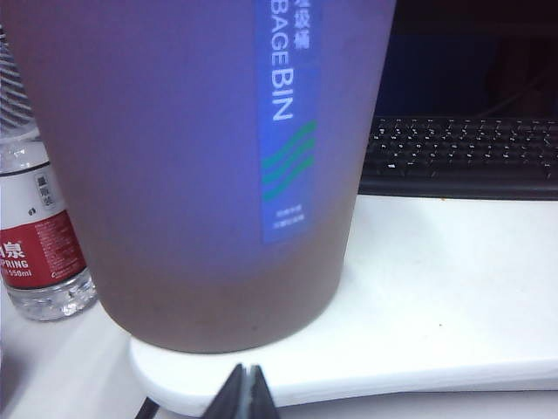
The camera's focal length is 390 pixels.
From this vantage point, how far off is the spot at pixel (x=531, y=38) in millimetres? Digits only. 473
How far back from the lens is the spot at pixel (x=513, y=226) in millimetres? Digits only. 345
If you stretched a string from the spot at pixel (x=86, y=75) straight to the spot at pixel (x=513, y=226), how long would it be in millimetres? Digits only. 342
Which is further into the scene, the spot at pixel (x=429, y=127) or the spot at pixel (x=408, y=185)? spot at pixel (x=429, y=127)
